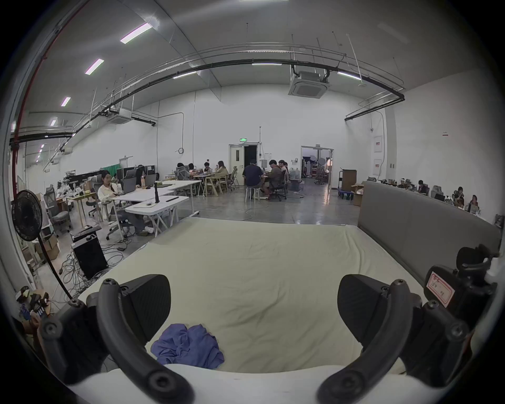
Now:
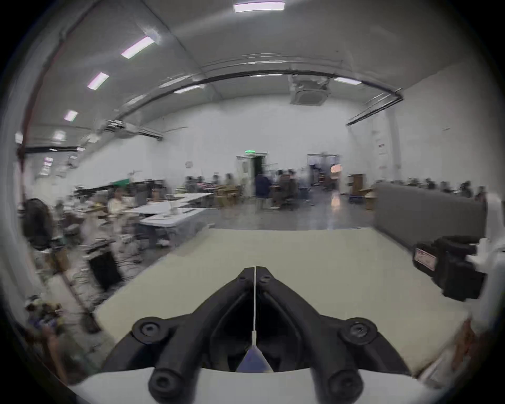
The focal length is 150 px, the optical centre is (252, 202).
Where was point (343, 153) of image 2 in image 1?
[337, 148]
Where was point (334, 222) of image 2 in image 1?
[321, 216]
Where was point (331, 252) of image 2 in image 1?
[308, 249]
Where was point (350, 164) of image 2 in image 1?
[344, 159]
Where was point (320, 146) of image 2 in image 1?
[315, 139]
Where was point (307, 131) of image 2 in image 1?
[303, 123]
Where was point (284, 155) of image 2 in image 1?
[278, 145]
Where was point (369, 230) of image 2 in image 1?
[353, 228]
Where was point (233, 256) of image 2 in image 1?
[210, 247]
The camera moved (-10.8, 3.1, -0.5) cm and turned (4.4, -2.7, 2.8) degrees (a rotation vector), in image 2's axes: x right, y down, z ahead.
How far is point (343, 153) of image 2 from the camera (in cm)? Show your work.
Match in image 1: (337, 148)
Lens distortion: too large to triangulate
Depth ~ 614.4 cm
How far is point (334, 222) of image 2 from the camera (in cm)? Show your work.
Match in image 1: (321, 216)
Lens distortion: too large to triangulate
Depth ~ 308.4 cm
